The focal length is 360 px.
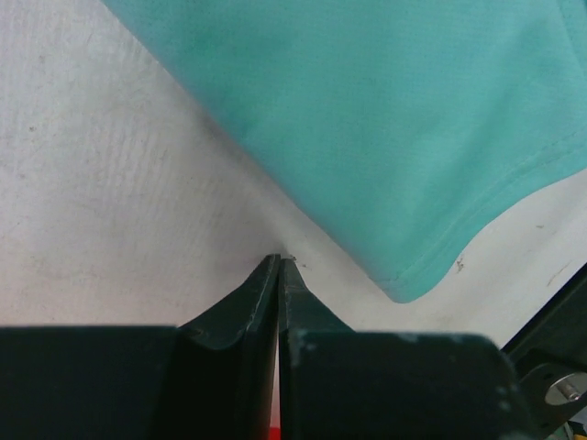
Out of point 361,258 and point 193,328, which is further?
point 361,258

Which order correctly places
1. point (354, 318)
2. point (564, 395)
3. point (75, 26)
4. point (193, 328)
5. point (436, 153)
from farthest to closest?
point (564, 395), point (354, 318), point (436, 153), point (75, 26), point (193, 328)

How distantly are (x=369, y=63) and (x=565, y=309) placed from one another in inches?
6.99

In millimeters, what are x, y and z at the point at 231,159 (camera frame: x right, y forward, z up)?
(-21, 126, 22)

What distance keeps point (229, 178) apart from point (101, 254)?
58 millimetres

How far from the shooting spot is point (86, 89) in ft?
0.356

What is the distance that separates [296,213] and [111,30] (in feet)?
0.274

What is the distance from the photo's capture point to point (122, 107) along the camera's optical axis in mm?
112

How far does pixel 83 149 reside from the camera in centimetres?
11.7

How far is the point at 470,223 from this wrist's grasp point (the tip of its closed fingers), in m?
0.082

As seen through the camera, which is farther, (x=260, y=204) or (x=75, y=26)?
(x=260, y=204)

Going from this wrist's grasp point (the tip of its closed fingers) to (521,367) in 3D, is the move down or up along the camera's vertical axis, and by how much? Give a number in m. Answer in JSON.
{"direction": "down", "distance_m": 0.067}

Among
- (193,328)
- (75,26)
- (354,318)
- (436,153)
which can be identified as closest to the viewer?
(193,328)

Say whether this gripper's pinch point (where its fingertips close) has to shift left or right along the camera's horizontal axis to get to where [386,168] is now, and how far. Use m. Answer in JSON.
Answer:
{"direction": "right", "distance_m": 0.039}

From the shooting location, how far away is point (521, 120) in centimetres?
13.2

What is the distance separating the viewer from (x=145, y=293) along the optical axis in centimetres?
14.9

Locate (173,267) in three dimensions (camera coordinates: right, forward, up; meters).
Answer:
(-0.047, 0.145, -0.017)

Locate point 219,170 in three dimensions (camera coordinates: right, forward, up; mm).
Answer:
(-25, 128, 19)

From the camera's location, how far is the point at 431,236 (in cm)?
14.7

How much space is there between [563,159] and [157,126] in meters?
0.152

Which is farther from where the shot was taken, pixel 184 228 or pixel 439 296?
pixel 439 296

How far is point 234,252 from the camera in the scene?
146mm

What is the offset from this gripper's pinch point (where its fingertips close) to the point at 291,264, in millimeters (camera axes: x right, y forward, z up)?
(5, -16, 2)

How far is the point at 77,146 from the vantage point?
11.6 cm

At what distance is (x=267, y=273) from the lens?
12.0 cm

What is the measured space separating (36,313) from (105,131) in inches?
3.39

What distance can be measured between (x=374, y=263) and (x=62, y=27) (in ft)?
0.428
